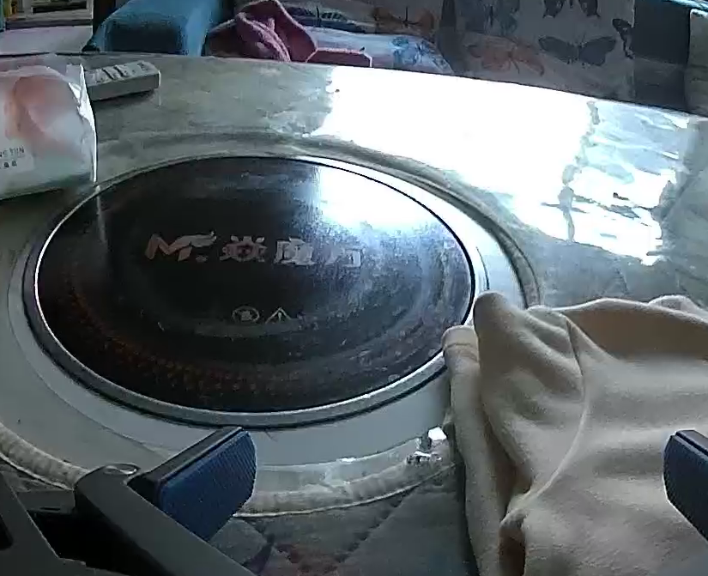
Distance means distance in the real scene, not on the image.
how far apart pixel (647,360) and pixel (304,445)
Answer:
14.8 centimeters
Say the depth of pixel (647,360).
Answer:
25.0 centimeters
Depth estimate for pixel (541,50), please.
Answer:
178.7 centimeters
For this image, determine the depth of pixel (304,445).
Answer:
22.5 centimeters
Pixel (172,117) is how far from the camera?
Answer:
46.1 centimeters
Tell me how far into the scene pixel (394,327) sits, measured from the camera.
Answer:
28.7 centimeters
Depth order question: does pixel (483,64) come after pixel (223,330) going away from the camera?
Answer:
Yes
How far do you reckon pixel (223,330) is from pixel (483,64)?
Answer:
171.6 centimeters
